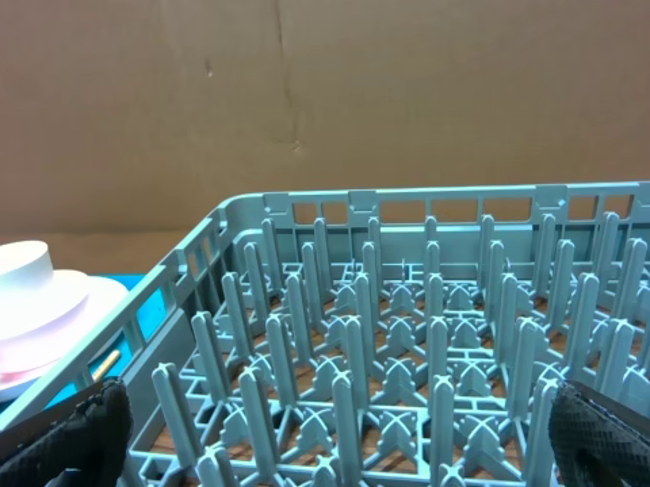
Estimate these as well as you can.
Question: quick q: point x=362, y=287 under 10 centimetres from the cam? True or false?
Answer: false

Question: So how far away from us is point x=578, y=264 in this picture? (in cm)
Answer: 43.0

Question: how far between point x=104, y=91 and point x=168, y=447
(in cm)
Answer: 50.0

Question: Could you estimate how much farther point x=561, y=176 is from the camera than point x=168, y=447? (in cm)
Answer: 23.7

Question: Point x=362, y=287 is how far from point x=578, y=264? (in cm)
Answer: 24.9

Question: What is the depth value of point x=461, y=365? (in cm)
Answer: 33.8

